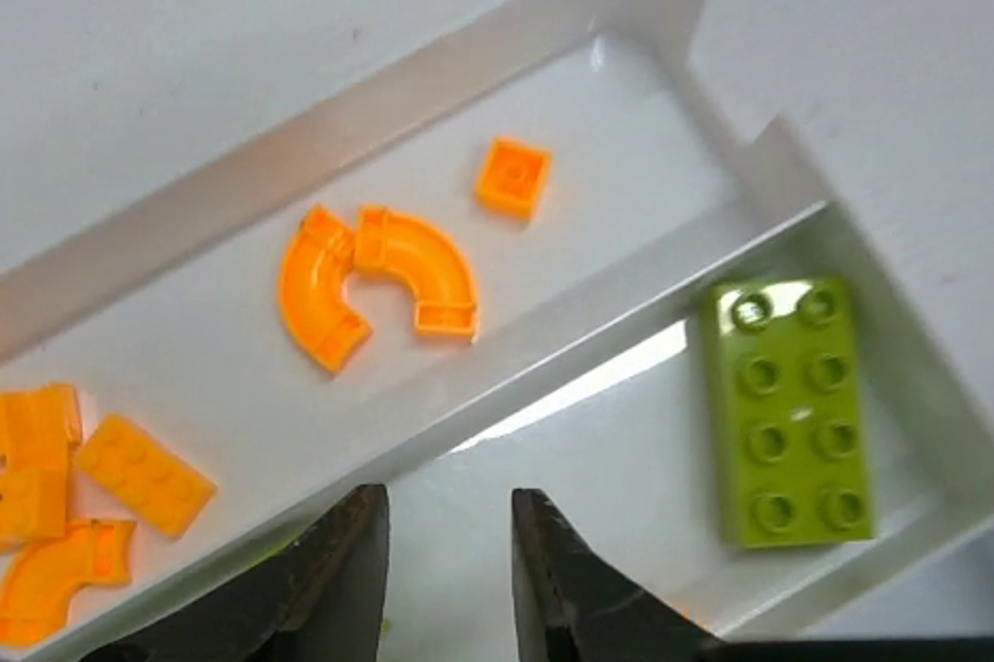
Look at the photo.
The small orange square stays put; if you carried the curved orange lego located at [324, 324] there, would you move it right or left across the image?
right
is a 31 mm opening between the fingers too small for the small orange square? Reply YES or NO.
NO.
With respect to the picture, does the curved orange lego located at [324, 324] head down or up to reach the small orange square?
up
